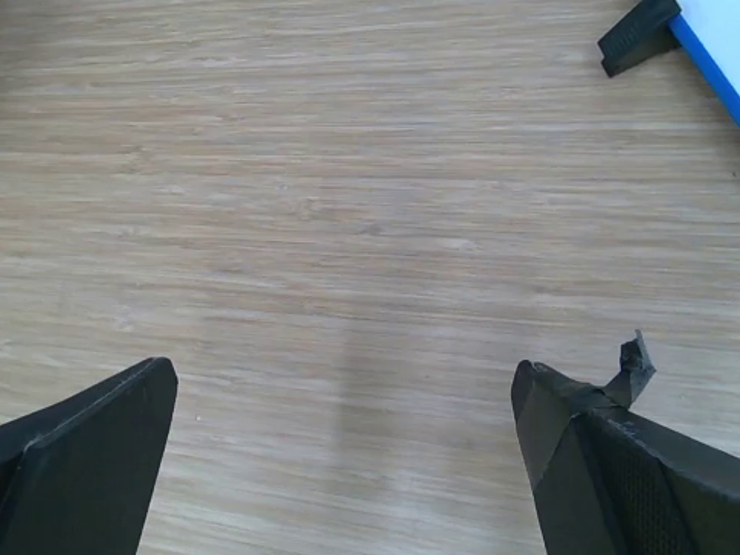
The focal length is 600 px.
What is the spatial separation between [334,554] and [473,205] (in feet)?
0.550

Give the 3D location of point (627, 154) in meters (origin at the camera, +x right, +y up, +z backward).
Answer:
(0.111, 0.053, -0.263)

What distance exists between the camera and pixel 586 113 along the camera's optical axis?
27.1cm

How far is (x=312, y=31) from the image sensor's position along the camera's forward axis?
12.33 inches

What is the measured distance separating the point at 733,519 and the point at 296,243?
0.243m

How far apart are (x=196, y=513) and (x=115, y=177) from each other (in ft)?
0.599

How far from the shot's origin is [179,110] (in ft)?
1.060

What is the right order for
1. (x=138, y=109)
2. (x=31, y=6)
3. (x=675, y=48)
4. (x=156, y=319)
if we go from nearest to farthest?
(x=675, y=48)
(x=156, y=319)
(x=138, y=109)
(x=31, y=6)

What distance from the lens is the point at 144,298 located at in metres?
0.305

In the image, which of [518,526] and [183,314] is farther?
[183,314]

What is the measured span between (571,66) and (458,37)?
55 mm

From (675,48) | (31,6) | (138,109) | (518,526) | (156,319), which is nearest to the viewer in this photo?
(518,526)

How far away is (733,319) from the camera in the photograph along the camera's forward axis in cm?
24.0

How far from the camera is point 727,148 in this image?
25.4 cm

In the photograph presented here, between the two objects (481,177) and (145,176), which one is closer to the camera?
(481,177)

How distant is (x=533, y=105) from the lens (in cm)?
27.7

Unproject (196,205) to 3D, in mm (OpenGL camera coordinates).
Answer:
(-90, 37, -309)

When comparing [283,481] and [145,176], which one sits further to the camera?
[145,176]

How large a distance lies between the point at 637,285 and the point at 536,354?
50 millimetres

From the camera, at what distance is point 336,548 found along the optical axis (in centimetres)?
25.7

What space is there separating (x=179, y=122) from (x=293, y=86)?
66mm

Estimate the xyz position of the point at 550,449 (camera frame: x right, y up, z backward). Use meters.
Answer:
(0.037, -0.036, -0.124)

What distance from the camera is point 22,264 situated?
32.8 centimetres
